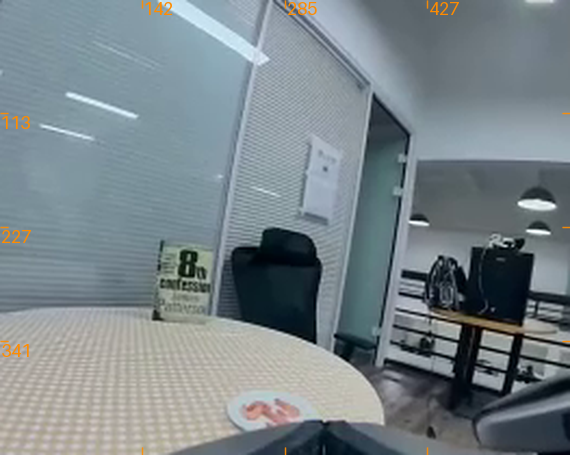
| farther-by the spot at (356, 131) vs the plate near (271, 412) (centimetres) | 183.8 |
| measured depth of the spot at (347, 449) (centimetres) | 8.4 |
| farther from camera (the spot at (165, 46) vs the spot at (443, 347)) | spot at (443, 347) |
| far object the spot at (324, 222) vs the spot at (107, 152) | spot at (324, 222) |
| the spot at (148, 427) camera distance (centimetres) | 40.1 |
